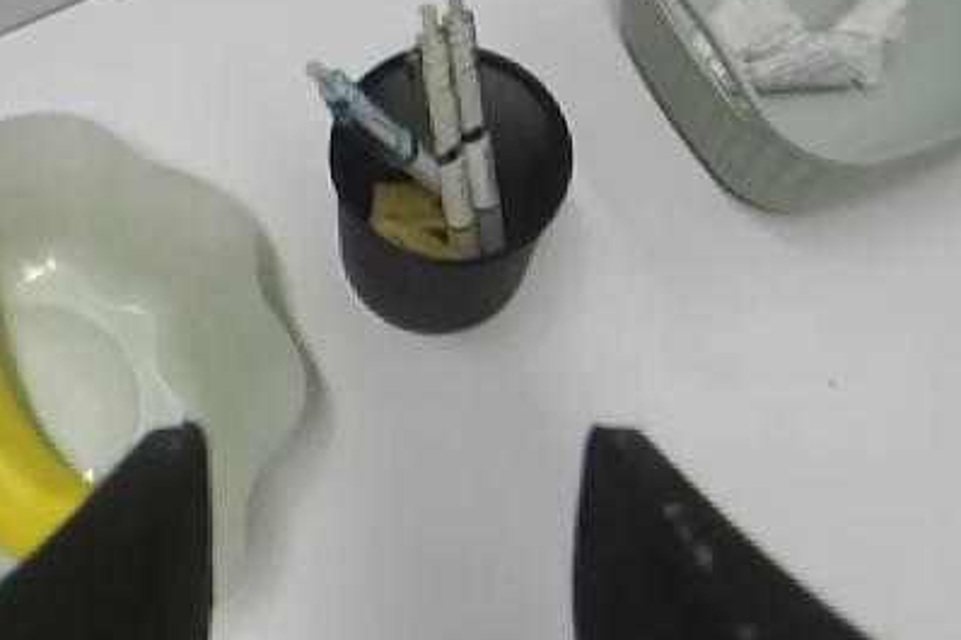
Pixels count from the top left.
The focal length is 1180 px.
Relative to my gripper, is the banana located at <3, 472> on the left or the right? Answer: left
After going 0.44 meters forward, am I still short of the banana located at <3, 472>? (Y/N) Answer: N
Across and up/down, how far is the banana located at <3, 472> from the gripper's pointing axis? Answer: 0.131 meters to the left and 0.165 meters down
